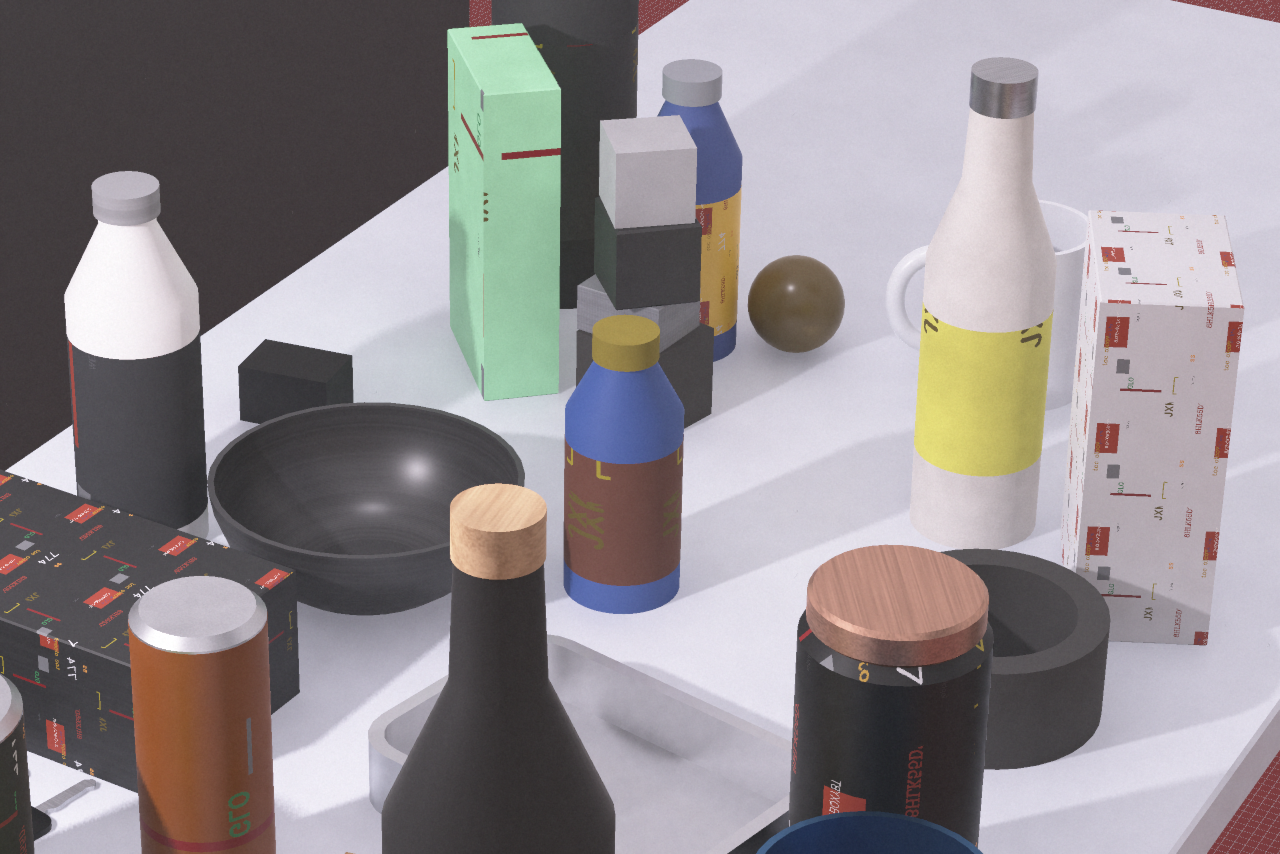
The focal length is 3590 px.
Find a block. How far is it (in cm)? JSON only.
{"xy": [292, 380], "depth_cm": 176.3}
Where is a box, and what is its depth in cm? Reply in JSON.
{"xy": [504, 210], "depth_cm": 175.8}
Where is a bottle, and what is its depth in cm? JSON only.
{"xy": [986, 330], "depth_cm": 163.1}
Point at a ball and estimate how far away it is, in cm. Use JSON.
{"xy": [796, 303], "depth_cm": 182.8}
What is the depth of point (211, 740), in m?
1.374
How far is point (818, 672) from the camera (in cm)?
135.6
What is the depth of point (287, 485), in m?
1.679
